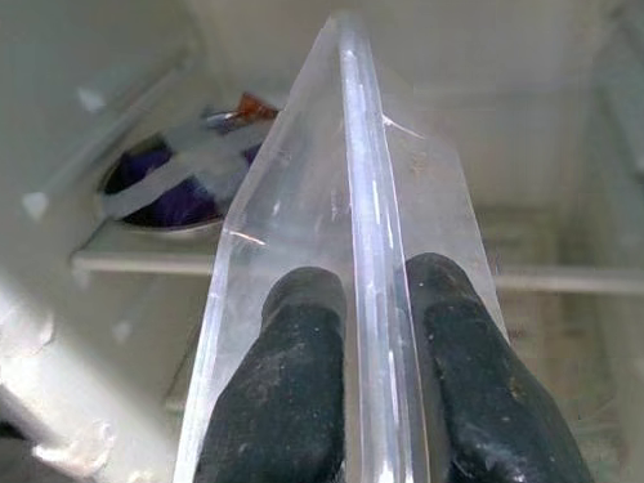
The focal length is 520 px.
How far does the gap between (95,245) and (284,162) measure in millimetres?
228

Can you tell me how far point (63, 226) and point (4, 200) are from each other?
0.04 m

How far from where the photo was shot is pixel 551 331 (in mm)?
416

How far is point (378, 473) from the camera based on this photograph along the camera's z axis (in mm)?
68

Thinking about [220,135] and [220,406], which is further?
[220,135]

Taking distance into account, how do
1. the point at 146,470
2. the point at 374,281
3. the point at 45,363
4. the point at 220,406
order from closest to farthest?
the point at 220,406, the point at 374,281, the point at 45,363, the point at 146,470

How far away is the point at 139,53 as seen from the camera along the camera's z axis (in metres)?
0.41

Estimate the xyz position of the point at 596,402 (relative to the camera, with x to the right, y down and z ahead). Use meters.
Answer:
(0.201, 0.118, 0.373)

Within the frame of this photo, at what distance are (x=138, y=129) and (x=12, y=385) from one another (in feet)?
0.67

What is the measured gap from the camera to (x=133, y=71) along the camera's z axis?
0.40m

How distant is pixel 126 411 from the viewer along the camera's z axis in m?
0.41

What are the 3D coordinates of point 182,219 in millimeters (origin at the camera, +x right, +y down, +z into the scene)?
(-88, -14, 331)

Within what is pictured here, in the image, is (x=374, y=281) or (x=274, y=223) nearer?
(x=374, y=281)

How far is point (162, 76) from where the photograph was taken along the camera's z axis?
17.07 inches

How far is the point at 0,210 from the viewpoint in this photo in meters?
0.31

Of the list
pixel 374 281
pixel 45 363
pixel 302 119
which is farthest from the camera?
pixel 45 363

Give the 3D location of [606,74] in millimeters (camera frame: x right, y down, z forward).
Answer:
(220, -129, 398)

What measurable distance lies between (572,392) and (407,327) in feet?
1.17

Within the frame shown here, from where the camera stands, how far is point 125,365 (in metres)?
0.41

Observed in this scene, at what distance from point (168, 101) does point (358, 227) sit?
15.20 inches

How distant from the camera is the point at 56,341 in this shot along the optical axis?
348mm

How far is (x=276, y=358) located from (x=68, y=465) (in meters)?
0.38

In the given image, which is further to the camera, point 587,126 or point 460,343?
point 587,126
